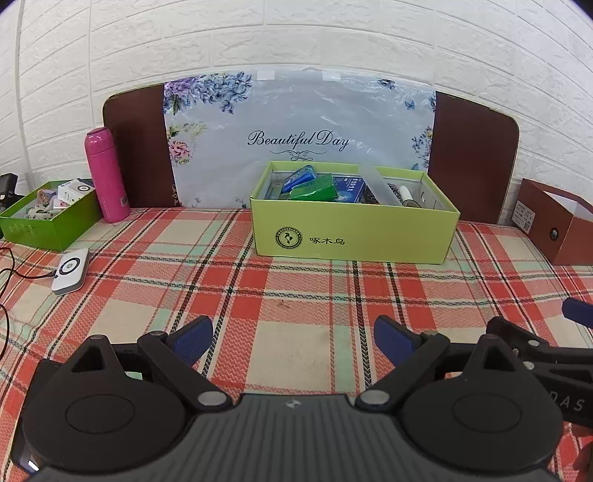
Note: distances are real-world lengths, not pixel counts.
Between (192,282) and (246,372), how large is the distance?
14.7 centimetres

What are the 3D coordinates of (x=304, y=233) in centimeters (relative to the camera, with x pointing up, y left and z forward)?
(2.2, -1.5, 35.1)

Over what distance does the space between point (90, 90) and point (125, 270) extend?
0.426m

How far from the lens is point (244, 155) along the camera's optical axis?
1.503 feet

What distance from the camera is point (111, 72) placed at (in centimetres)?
38.1

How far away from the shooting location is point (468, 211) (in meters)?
0.478

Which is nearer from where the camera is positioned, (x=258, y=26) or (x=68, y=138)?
(x=258, y=26)

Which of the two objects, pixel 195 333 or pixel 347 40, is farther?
pixel 347 40

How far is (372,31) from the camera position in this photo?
33.7 centimetres

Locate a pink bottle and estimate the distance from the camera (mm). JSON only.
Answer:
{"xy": [103, 174], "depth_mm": 424}

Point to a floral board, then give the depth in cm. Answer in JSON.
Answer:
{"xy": [296, 136], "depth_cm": 43.4}

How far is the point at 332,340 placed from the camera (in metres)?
0.266

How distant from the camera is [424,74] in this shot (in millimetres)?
368

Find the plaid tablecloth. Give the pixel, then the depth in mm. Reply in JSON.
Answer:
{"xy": [296, 296], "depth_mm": 316}

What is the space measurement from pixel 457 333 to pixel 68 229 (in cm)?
63.9

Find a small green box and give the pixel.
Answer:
(48, 219)

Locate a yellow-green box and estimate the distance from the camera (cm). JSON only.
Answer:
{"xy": [352, 237], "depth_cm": 34.8}

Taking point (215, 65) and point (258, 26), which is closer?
point (258, 26)

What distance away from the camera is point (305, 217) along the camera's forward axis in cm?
33.7

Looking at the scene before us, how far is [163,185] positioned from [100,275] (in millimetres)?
238

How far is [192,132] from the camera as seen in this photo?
433 millimetres

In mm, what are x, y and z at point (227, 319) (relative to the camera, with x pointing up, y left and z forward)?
(-75, 72, 289)
